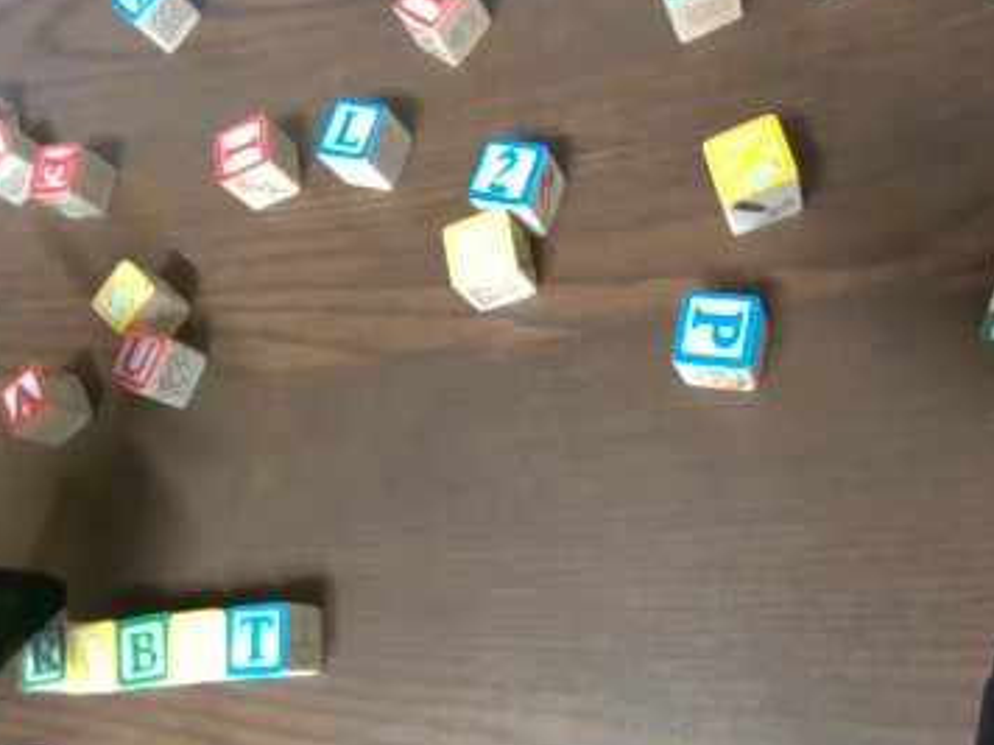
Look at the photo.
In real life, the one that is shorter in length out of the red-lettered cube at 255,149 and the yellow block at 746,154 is the yellow block.
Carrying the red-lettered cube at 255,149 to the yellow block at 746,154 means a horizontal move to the right in the frame.
